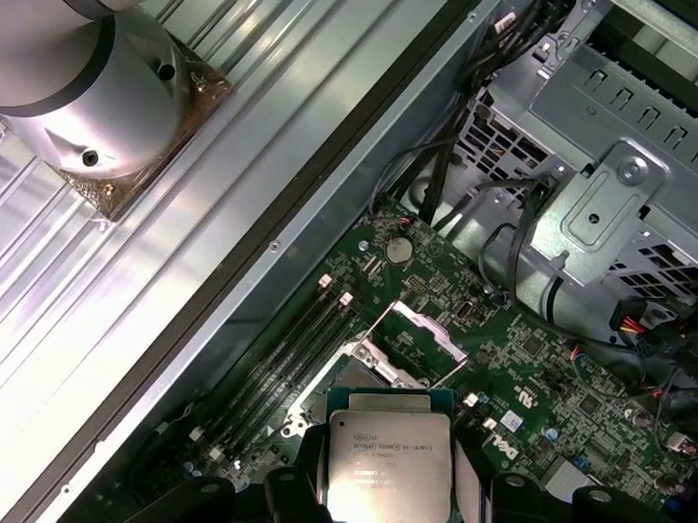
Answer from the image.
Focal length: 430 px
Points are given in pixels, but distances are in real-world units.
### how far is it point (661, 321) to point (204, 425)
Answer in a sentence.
They're about 33.2 centimeters apart.

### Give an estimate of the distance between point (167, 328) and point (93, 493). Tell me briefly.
About 14.7 centimeters.

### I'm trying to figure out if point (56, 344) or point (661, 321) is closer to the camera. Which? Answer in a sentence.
It's point (661, 321).

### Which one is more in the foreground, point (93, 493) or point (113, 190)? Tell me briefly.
Point (93, 493).

